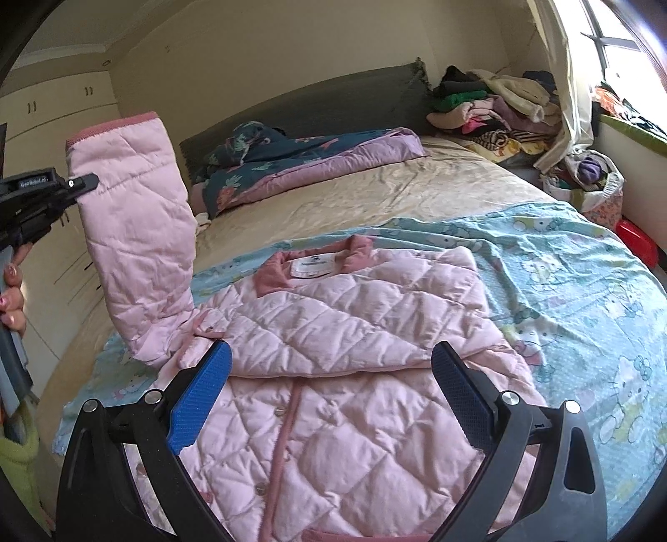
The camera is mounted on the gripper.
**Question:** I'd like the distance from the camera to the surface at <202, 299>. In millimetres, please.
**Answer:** Approx. 566 mm

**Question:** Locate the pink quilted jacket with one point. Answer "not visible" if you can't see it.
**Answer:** <333, 354>

